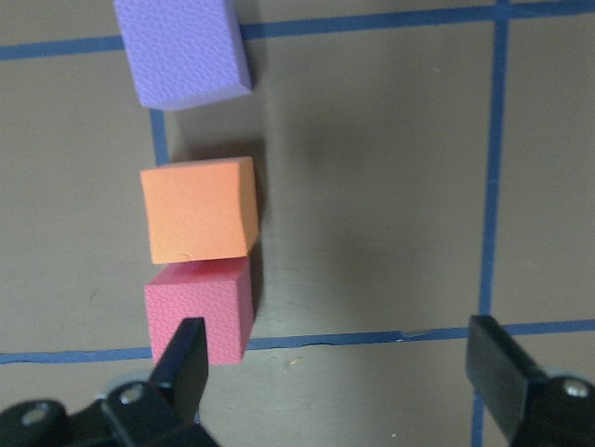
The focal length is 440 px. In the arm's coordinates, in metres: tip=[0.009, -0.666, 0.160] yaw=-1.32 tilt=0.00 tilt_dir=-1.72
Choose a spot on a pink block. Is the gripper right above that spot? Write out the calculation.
Pink block: pixel (209, 289)
Spot straight below the gripper: (324, 225)
Gap right in the image ≈ -0.076 m
Gap up in the image ≈ -0.029 m
Image right, in the arm's axes = (cos(yaw), sin(yaw)) = (cos(-1.32), sin(-1.32)) = (0.248, -0.969)
Image up, in the arm's axes = (-sin(yaw), cos(yaw)) = (0.969, 0.248)
Move = gap right × image right + gap up × image up = -0.076 × (0.248, -0.969) + (-0.029) × (0.969, 0.248) = (-0.047, 0.066) m
Target = tip + move = (0.009, -0.666) + (-0.047, 0.066) = (-0.038, -0.600) m
Length of the move = √((-0.047)² + 0.066²) = 0.081 m
Lined up (within 0.02 m)? 0.081 ≥ 0.02, so no
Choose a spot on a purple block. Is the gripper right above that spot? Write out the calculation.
Purple block: pixel (182, 44)
Spot straight below the gripper: (324, 225)
Gap right in the image ≈ -0.077 m
Gap up in the image ≈ 0.117 m
Image right, in the arm's axes = (cos(yaw), sin(yaw)) = (cos(-1.32), sin(-1.32)) = (0.248, -0.969)
Image up, in the arm's axes = (-sin(yaw), cos(yaw)) = (0.969, 0.248)
Move = gap right × image right + gap up × image up = -0.077 × (0.248, -0.969) + 0.117 × (0.969, 0.248) = (0.094, 0.104) m
Target = tip + move = (0.009, -0.666) + (0.094, 0.104) = (0.103, -0.562) m
Length of the move = √(0.094² + 0.104²) = 0.140 m
Lined up (within 0.02 m)? 0.140 ≥ 0.02, so no
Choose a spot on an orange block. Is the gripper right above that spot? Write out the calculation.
Orange block: pixel (199, 202)
Spot straight below the gripper: (324, 225)
Gap right in the image ≈ -0.079 m
Gap up in the image ≈ 0.027 m
Image right, in the arm's axes = (cos(yaw), sin(yaw)) = (cos(-1.32), sin(-1.32)) = (0.248, -0.969)
Image up, in the arm's axes = (-sin(yaw), cos(yaw)) = (0.969, 0.248)
Move = gap right × image right + gap up × image up = -0.079 × (0.248, -0.969) + 0.027 × (0.969, 0.248) = (0.007, 0.083) m
Target = tip + move = (0.009, -0.666) + (0.007, 0.083) = (0.016, -0.583) m
Length of the move = √(0.007² + 0.083²) = 0.083 m
Lined up (within 0.02 m)? 0.083 ≥ 0.02, so no
